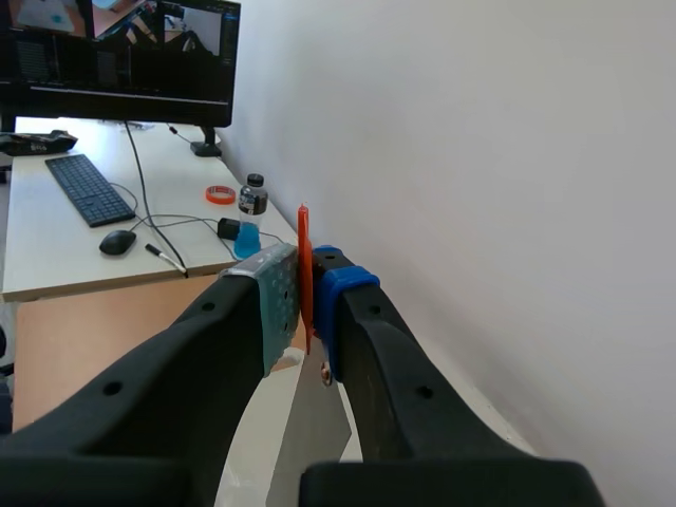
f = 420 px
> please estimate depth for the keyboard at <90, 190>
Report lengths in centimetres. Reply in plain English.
From the viewpoint of this photo, the keyboard at <90, 190> is 116.7 cm away.
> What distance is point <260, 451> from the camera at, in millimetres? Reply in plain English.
In this image, the depth of point <260, 451> is roughly 455 mm.
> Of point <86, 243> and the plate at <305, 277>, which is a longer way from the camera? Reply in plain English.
Of point <86, 243> and the plate at <305, 277>, the one with the larger depth is point <86, 243>.
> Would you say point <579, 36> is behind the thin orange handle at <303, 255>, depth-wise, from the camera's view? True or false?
True.
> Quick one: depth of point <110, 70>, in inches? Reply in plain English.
From the lens, point <110, 70> is about 45.1 in away.
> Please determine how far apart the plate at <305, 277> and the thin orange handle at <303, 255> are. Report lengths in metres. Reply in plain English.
The distance from the plate at <305, 277> to the thin orange handle at <303, 255> is 0.007 m.
